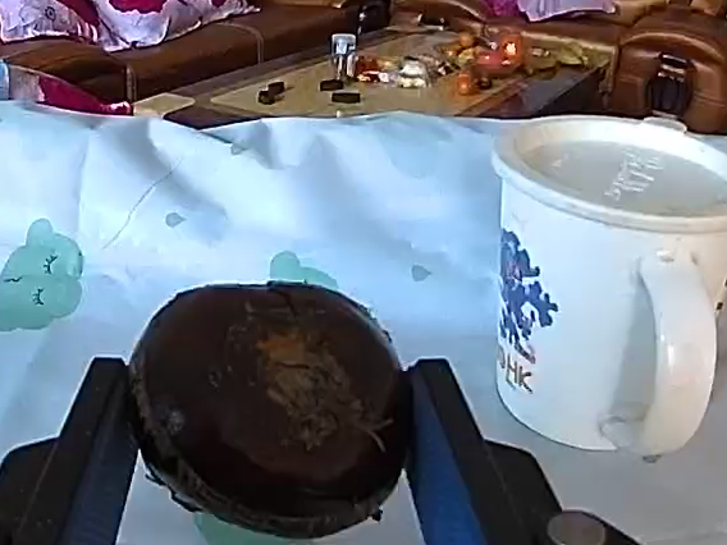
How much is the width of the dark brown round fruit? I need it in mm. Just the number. 38
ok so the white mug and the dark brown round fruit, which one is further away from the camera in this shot white mug
